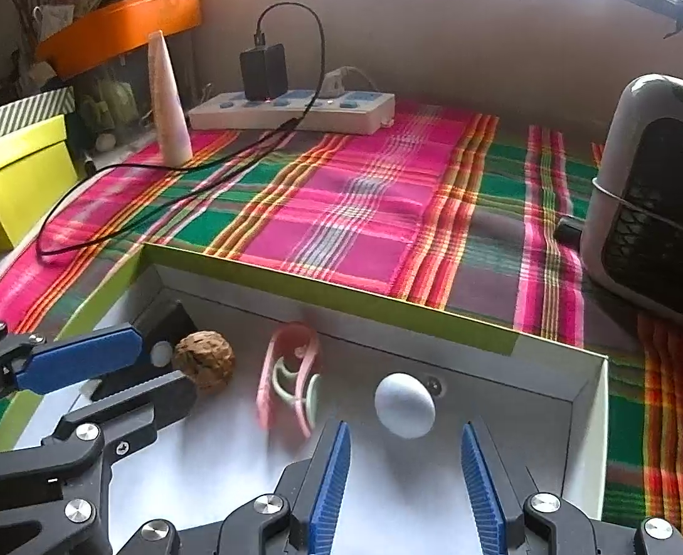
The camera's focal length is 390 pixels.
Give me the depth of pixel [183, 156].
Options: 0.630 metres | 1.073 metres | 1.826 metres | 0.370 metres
0.370 metres
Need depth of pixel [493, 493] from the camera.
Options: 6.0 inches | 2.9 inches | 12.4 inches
2.9 inches
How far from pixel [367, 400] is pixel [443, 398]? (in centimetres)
3.2 centimetres.
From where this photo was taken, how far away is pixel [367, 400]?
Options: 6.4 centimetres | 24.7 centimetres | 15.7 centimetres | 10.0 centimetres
15.7 centimetres
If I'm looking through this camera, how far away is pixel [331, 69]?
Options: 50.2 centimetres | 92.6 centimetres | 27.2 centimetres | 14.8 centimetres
50.2 centimetres
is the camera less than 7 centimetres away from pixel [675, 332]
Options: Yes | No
No
